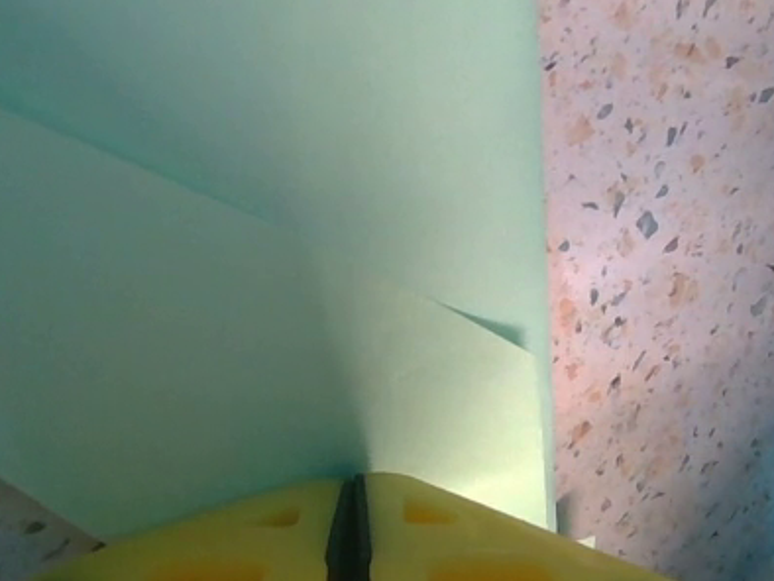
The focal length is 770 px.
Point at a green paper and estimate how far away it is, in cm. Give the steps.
Pixel: (132, 346)
Endpoints: (23, 489), (160, 178)
Apparent size = √((160 − 23)² + (489 − 178)²) = 340 px
Physical size ≈ 3.1 cm
Depth = focal length × physical size ÷ apparent size = 770 × 3.1 ÷ 340 = 7.0 cm
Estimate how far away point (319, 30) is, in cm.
7.0
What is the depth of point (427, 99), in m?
0.079
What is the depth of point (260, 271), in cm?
7.5
